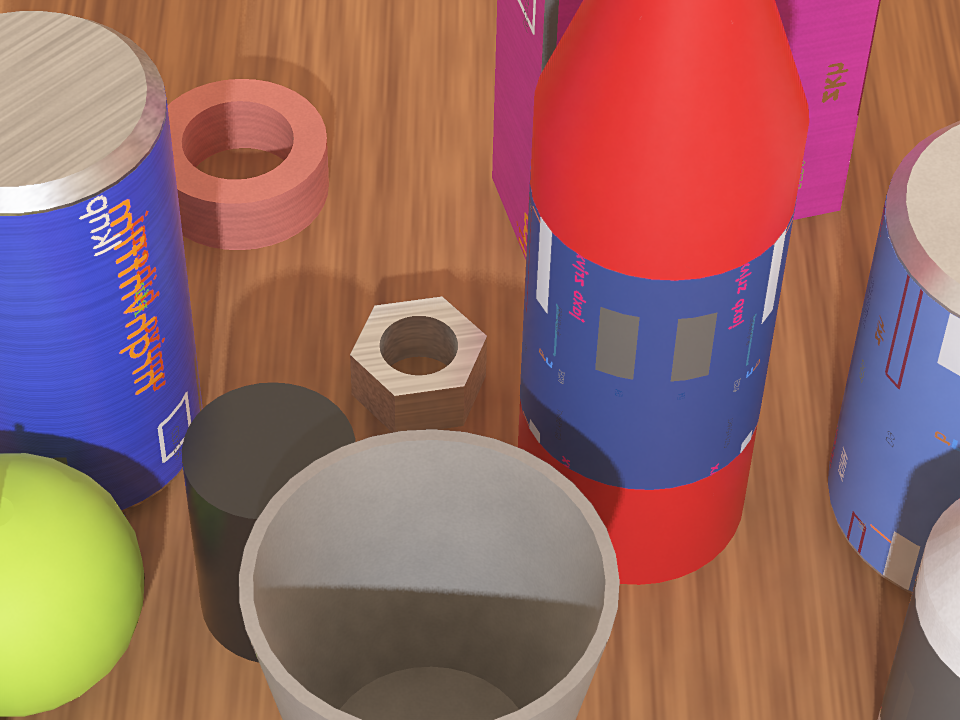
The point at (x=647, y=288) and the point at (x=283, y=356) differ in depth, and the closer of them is the point at (x=647, y=288).
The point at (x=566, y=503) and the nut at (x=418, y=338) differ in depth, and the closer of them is the point at (x=566, y=503).
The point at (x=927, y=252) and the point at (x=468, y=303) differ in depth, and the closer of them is the point at (x=927, y=252).
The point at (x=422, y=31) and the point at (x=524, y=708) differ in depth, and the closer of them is the point at (x=524, y=708).
